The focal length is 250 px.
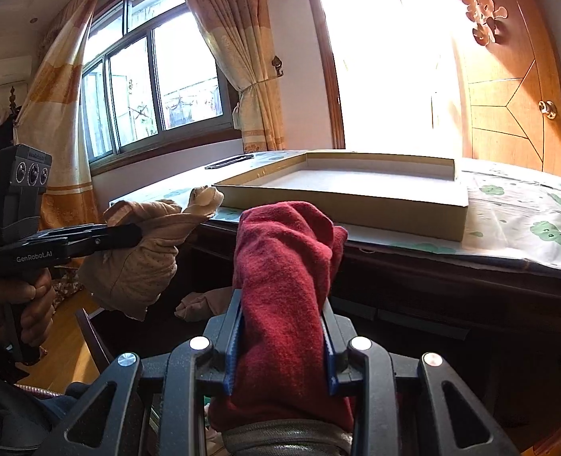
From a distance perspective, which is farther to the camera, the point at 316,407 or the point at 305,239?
the point at 305,239

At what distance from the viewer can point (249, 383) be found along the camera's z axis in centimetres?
6.7

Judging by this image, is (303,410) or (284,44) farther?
(284,44)

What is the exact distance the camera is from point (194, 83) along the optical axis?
1.317 m

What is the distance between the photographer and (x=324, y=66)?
1071mm

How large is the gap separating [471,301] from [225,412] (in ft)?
0.522

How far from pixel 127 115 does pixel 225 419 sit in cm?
212.6

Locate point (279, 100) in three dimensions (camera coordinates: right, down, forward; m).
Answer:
(-0.003, -0.680, 1.187)

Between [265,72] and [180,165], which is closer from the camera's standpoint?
[265,72]

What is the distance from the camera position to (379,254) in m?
0.163

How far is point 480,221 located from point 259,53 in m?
1.275

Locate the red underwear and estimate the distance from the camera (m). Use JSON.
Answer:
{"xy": [287, 272], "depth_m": 0.094}

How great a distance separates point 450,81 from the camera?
38.75 inches

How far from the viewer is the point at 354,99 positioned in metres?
1.189

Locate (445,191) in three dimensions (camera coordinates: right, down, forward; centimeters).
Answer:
(21.0, -4.7, 26.0)

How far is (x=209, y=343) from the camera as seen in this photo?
0.072 metres

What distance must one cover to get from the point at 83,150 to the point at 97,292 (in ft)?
6.662

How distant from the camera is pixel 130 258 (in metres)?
0.176
